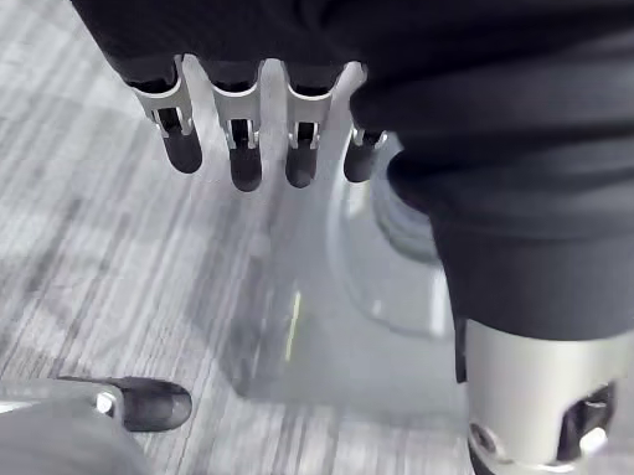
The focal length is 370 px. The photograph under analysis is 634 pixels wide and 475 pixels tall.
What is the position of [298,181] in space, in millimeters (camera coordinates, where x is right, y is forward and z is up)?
(-10, 202, 30)

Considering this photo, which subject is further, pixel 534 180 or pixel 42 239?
pixel 42 239

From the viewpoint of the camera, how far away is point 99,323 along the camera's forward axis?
53.2cm

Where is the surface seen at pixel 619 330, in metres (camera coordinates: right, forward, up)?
(0.062, 0.076, -0.019)

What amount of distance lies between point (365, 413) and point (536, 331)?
578 mm

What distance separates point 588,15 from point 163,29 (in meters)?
0.07

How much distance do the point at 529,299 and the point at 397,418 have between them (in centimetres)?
60.6

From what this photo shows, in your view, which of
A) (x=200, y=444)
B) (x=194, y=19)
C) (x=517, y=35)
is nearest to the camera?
(x=517, y=35)

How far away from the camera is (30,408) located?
281mm

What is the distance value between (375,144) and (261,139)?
56.0 cm

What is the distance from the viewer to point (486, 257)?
73 mm

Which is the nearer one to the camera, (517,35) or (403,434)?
(517,35)

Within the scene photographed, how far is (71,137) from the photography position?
23.10 inches

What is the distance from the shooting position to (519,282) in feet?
0.24

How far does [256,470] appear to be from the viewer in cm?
53.9

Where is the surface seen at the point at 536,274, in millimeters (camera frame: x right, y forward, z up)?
(41, 71, -7)

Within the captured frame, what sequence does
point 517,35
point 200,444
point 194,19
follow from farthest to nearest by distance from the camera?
point 200,444
point 194,19
point 517,35

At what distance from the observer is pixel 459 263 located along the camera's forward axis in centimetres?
8.0

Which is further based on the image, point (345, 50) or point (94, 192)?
point (94, 192)

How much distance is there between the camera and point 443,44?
0.181ft

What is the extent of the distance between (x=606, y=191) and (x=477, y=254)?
0.077 ft

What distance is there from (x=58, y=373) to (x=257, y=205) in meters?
0.36

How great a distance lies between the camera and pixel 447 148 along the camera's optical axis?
66 millimetres
